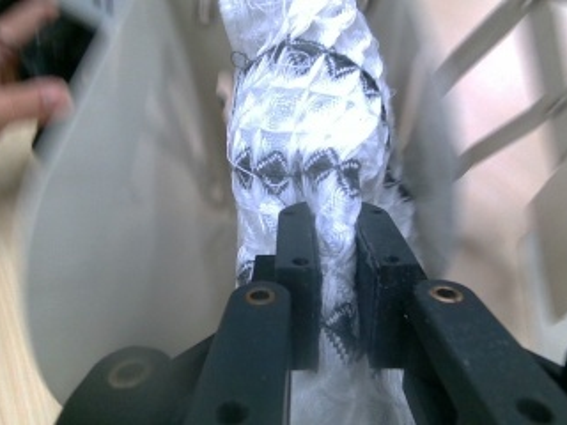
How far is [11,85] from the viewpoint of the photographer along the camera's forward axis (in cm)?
23.5

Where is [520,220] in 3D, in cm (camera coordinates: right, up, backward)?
(15.9, -0.5, -25.3)

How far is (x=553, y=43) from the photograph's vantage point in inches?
6.01

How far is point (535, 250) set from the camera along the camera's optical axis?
24.0 cm

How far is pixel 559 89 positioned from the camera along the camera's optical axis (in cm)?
16.9

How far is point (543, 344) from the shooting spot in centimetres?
20.8

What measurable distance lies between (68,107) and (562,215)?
29.1 cm

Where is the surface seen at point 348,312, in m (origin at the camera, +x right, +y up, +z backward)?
(0.014, -0.022, -0.085)

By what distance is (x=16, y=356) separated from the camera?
233mm

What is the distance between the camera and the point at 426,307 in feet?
0.21

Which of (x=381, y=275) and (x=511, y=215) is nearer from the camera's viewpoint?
(x=381, y=275)

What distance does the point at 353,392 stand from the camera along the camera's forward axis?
8.4cm

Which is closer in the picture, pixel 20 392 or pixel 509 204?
pixel 20 392

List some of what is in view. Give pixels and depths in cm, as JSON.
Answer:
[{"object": "patterned cloth", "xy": [305, 133], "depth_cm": 9.9}]

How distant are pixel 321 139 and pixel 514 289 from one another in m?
0.20

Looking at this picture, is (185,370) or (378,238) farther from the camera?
(378,238)

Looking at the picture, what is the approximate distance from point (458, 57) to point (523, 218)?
0.465 ft

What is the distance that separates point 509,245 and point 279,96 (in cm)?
20.9
